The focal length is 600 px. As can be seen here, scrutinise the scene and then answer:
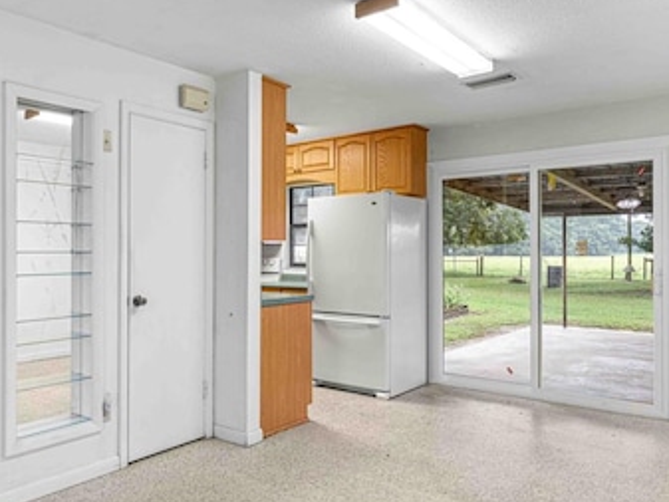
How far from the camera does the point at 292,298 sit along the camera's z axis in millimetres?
4186

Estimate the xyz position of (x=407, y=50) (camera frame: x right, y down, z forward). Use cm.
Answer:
(39, -110, 336)

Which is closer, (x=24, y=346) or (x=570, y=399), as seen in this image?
(x=24, y=346)

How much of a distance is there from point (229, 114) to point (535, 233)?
277 cm

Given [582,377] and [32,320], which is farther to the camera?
[582,377]

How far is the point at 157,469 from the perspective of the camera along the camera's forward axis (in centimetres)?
323

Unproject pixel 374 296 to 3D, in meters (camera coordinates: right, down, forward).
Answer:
(0.31, 0.38, 5.05)

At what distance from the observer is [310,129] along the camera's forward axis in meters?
5.43

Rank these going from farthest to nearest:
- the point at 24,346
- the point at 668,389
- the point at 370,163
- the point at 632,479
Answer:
the point at 370,163, the point at 668,389, the point at 632,479, the point at 24,346

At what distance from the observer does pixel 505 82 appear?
157 inches

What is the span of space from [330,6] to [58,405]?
247cm

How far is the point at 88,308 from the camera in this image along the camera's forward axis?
3.13 meters

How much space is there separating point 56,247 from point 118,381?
825 millimetres

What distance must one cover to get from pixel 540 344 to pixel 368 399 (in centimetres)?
149

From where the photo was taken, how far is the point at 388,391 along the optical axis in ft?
16.3

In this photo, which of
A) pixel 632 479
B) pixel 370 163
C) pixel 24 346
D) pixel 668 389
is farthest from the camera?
pixel 370 163

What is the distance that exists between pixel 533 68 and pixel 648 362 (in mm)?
2457

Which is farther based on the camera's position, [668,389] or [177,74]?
[668,389]

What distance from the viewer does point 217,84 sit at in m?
3.87

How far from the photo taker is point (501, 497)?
3051 millimetres

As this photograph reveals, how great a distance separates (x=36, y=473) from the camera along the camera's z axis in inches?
110

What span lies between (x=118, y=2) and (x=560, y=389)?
4.31 meters

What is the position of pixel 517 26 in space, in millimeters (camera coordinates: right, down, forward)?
(897, -1125, 3130)
